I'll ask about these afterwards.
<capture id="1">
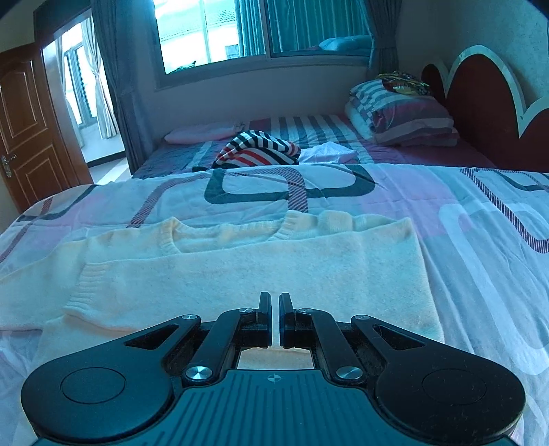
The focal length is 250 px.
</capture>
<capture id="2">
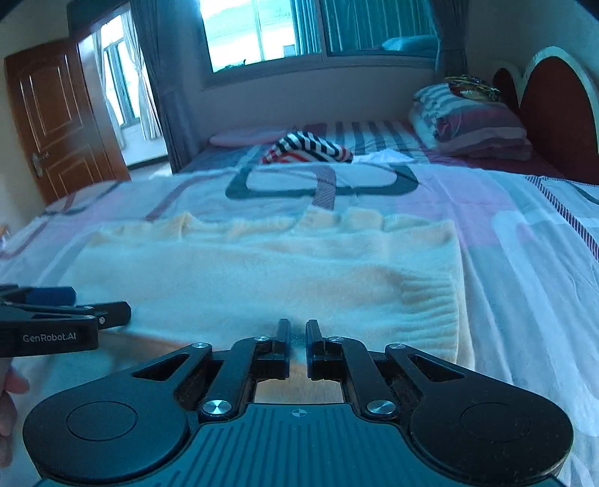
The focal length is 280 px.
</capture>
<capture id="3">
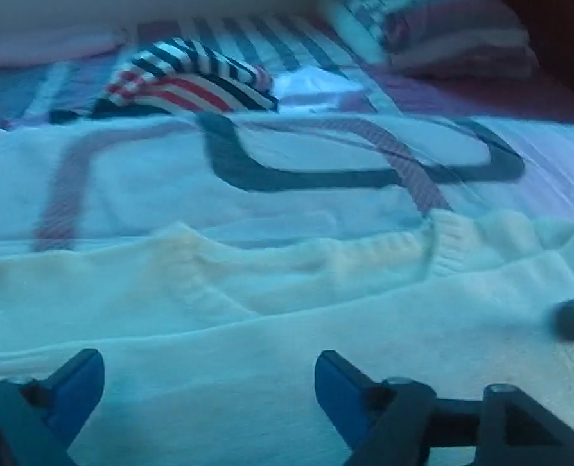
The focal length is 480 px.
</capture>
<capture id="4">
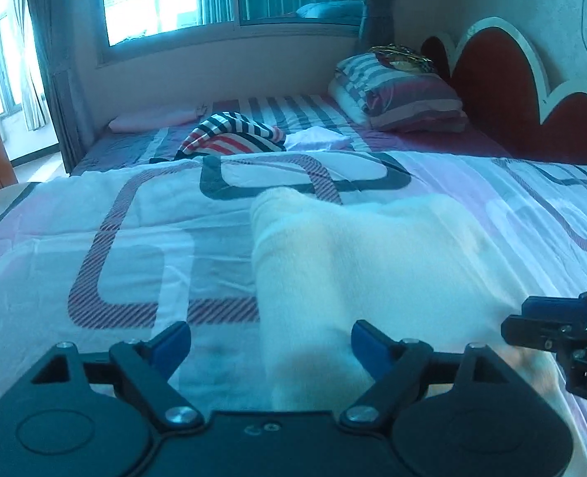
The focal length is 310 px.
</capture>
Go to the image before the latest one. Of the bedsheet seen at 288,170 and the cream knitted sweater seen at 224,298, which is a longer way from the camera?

the bedsheet

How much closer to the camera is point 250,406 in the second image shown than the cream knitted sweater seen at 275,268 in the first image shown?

18.5 cm

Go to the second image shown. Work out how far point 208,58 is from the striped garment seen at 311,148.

147.0 cm

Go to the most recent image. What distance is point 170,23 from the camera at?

153.4 cm

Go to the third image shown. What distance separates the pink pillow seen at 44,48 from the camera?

130.0 cm

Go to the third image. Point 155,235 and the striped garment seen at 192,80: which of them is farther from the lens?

the striped garment seen at 192,80

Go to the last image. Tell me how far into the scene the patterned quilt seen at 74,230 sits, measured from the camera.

28.0 cm

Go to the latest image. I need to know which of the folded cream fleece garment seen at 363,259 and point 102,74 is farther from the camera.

point 102,74

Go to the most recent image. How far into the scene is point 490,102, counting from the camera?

115.6 cm

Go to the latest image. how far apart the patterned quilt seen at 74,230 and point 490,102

162.5 cm

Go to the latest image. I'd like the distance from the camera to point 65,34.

110.2 cm

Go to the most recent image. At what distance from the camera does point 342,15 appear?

169.4 cm

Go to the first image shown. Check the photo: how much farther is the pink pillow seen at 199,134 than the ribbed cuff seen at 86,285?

127.7 cm

